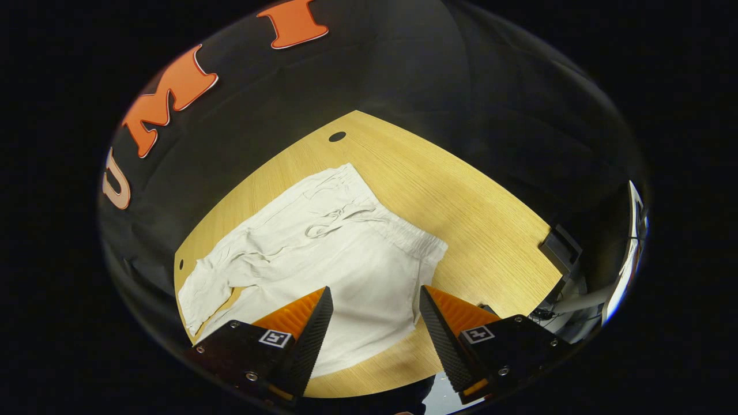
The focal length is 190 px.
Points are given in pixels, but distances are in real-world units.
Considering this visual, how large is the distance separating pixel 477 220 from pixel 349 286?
21.1cm

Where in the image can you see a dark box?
(556, 253)

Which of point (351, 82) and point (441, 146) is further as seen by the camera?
point (441, 146)

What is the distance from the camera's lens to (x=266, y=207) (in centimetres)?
37.8

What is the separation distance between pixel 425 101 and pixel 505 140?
35.7cm

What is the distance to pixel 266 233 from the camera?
1.079 feet

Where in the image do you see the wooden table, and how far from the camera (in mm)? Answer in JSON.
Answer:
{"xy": [461, 213], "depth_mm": 259}

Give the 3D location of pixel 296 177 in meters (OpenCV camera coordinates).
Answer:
(-0.181, -0.095, 0.420)

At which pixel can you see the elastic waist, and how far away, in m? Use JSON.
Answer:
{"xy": [398, 228], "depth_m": 0.248}

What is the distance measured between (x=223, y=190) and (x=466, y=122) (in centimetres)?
94.1

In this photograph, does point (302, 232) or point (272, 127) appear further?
point (272, 127)

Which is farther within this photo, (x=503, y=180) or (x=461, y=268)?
(x=503, y=180)

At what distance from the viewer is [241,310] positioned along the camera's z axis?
0.765 feet

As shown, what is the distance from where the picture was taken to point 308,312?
0.335 feet

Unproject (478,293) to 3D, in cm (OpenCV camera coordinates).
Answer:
(14.0, 12.0, 18.7)

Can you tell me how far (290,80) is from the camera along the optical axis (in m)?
0.343

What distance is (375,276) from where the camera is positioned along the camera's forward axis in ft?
0.702

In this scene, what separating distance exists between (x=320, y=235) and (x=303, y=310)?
0.609 ft

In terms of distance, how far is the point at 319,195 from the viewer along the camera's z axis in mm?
343

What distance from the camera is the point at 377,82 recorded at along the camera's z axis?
47.6 cm
